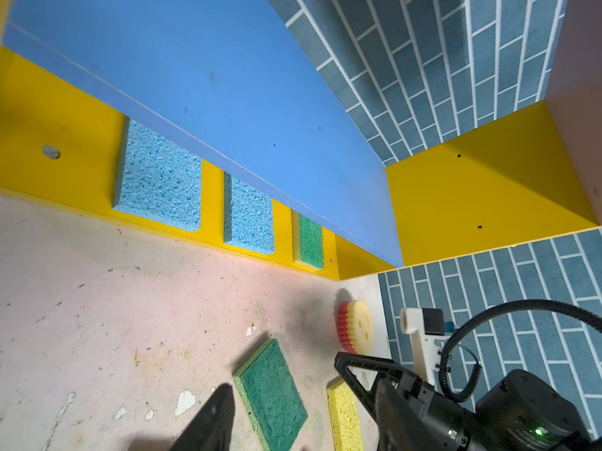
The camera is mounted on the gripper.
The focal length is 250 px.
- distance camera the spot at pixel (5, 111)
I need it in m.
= 0.186
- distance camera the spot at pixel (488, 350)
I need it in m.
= 0.625
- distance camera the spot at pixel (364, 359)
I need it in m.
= 0.297
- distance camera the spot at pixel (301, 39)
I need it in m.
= 0.454
